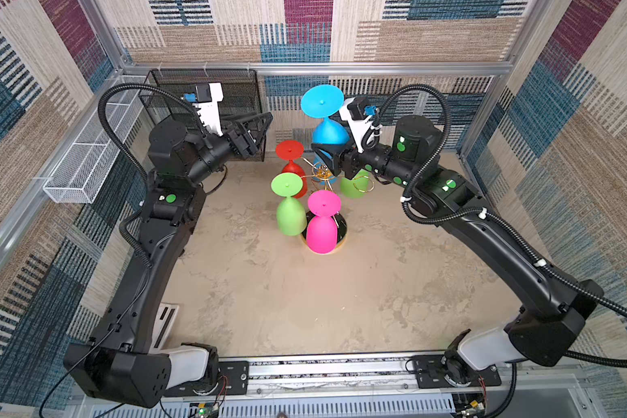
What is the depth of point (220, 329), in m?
0.825
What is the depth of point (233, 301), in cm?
87.1
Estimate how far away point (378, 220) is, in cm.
103.2
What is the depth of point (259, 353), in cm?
78.8
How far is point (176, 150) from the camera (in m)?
0.465
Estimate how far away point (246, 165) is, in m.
1.171
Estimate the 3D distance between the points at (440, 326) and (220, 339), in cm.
58.7
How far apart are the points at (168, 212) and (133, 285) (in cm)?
11.2
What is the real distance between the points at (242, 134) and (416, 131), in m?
0.291
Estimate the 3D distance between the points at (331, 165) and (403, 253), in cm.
50.8
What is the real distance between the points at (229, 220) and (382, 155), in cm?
65.5
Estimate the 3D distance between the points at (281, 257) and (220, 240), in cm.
21.1
